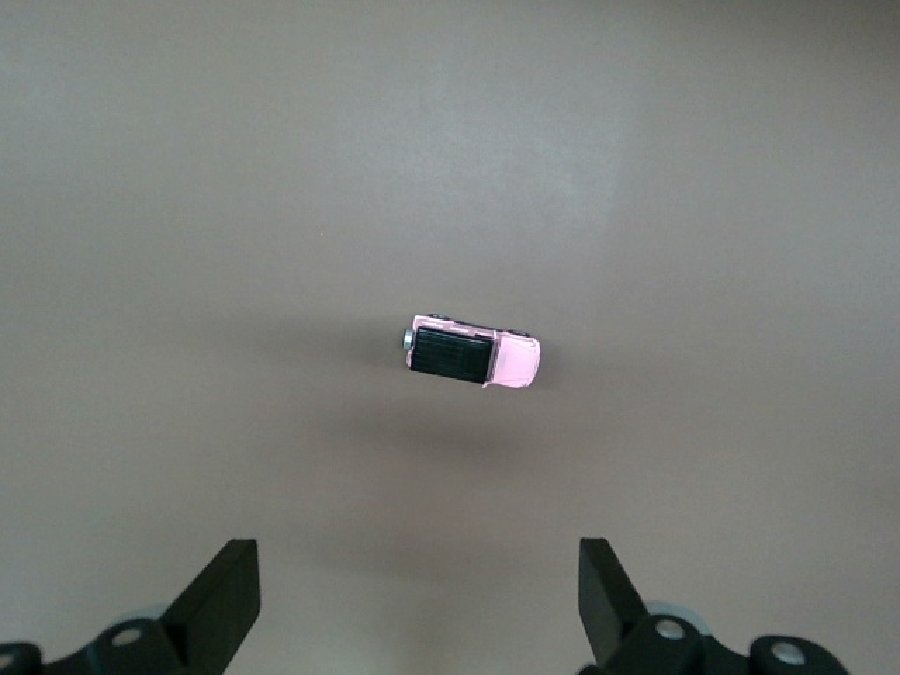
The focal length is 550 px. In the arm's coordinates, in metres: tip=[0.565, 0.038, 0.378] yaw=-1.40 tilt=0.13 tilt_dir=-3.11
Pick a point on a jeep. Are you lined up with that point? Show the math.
Jeep: at (471, 355)
Going straight down, the gripper lands at: (449, 330)
Error right in the image: about 0.020 m
Error up in the image: about -0.022 m
Image right, in the arm's axes = (cos(yaw), sin(yaw)) = (cos(-1.40), sin(-1.40)) = (0.170, -0.985)
Image up, in the arm's axes = (-sin(yaw), cos(yaw)) = (0.985, 0.170)
Move = error right * image right + error up * image up = 0.020 * (0.170, -0.985) + (-0.022) * (0.985, 0.170) = (-0.018, -0.023) m
New position = tip + move = (0.565, 0.038) + (-0.018, -0.023) = (0.547, 0.015) m
Length of the move = sqrt((-0.018)^2 + (-0.023)^2) = 0.029 m
Lined up (within 0.02 m)? 0.029 >= 0.02, so no
